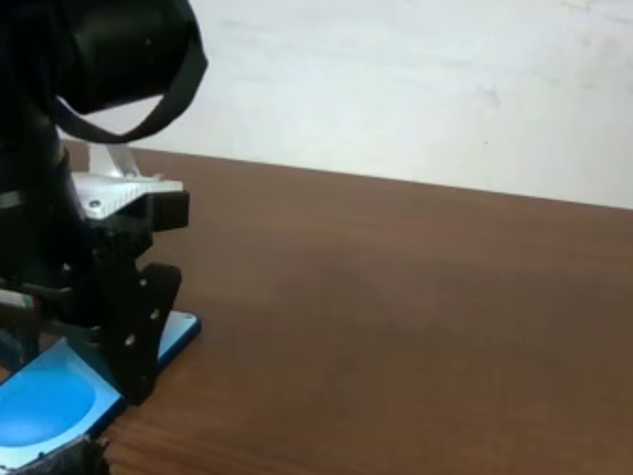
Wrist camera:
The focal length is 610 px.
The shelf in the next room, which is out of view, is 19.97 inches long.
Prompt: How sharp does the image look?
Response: Rather soft and slightly blurry

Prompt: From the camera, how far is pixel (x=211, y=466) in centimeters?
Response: 31.8 centimeters

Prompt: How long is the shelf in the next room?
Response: The shelf in the next room is 19.97 inches long.

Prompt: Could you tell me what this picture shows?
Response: Black robot gripper parts and a blue and white object are on the left, over a brown surface with a pale wall behind it.

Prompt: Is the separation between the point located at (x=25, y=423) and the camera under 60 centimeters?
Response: yes

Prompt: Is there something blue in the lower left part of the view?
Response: Yes, there is.

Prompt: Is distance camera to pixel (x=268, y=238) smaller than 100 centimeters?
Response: yes

